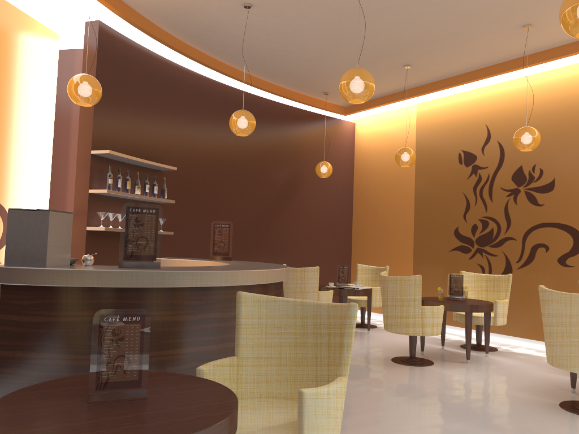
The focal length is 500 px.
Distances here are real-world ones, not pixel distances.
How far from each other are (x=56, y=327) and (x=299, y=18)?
458 cm

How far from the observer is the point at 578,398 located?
4.52 metres

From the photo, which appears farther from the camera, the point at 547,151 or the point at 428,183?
the point at 428,183

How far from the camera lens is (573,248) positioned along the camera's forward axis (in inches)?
261

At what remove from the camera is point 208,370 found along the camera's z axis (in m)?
2.45

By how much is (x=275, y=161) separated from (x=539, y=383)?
5316 mm

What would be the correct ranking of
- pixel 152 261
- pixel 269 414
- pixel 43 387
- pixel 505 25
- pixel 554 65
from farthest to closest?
pixel 554 65
pixel 505 25
pixel 152 261
pixel 269 414
pixel 43 387

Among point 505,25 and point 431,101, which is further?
point 431,101

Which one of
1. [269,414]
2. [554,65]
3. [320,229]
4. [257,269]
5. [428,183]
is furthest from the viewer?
[320,229]

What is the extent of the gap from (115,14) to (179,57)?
4.51 feet

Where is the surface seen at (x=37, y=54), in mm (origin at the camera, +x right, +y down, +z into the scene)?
(-2956, -1904, 5872)

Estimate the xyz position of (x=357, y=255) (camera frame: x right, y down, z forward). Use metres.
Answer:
(1.32, 0.76, 9.79)

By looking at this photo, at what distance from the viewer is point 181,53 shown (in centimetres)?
688

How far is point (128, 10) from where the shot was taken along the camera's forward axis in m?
5.83

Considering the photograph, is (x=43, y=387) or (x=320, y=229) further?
(x=320, y=229)

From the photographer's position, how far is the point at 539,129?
7093mm

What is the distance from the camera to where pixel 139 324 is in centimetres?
191

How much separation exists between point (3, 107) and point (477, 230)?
658cm

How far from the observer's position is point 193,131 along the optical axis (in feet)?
24.2

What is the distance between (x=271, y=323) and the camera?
2.75m

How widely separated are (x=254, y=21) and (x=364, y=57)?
5.96 feet

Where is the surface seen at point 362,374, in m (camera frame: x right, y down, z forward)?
(0.74, 1.60, 5.11)

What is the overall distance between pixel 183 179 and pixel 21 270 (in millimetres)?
4453
